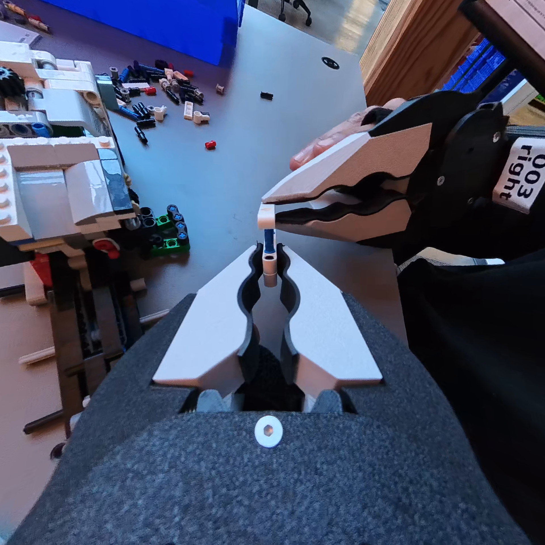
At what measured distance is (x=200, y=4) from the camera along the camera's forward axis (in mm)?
238

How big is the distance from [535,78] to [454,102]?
0.467 meters

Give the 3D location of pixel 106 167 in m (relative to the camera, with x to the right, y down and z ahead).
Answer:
(-0.081, -0.051, 0.111)

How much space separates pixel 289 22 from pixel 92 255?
3.358m

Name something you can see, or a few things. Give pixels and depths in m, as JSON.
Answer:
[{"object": "grey table", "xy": [250, 118], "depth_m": 0.265}, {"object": "blue pin", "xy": [269, 240], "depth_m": 0.121}, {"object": "white beam", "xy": [270, 266], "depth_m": 0.121}, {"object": "blue bin", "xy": [162, 26], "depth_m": 0.257}, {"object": "partly built white truck model", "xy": [59, 182], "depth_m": 0.105}]

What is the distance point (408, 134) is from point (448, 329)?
0.686 feet

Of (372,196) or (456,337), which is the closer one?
(372,196)

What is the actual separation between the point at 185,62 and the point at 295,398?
37.5 centimetres

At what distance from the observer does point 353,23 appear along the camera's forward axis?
9.543 feet

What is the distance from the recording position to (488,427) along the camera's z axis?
0.184 metres

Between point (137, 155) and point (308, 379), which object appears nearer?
point (308, 379)

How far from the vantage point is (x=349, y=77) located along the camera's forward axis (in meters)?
0.395

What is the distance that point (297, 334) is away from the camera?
7.7 cm

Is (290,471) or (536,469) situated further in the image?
(536,469)

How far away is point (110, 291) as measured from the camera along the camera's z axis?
0.127 m

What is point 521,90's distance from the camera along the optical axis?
1517mm

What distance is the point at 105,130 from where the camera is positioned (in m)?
0.137

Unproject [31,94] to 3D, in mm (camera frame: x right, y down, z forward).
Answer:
(-120, -88, 114)
